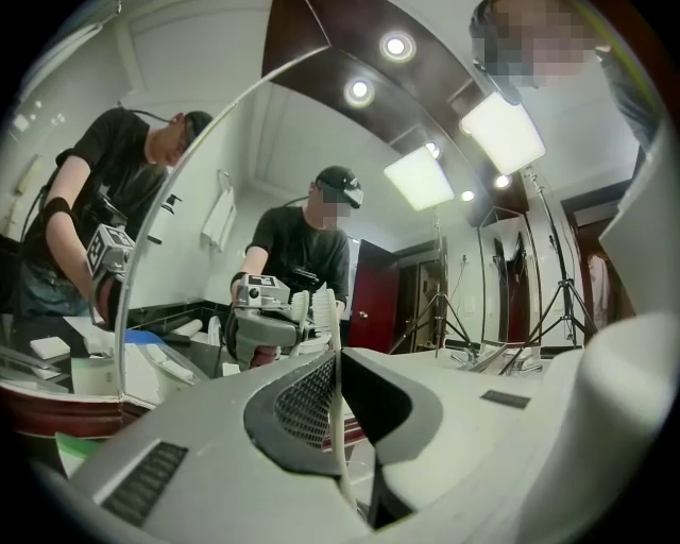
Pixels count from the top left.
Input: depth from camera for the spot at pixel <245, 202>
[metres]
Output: It's 1.433 m away.
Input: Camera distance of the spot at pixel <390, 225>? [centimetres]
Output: It's 193.6 cm away.
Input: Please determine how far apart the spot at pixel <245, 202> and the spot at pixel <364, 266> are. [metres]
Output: Approximately 1.460 m.
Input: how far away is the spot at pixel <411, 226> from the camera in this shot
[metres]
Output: 1.876 m.
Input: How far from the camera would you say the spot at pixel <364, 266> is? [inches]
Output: Somewhere near 72.3 in.
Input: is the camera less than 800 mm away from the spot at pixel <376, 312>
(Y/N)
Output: N
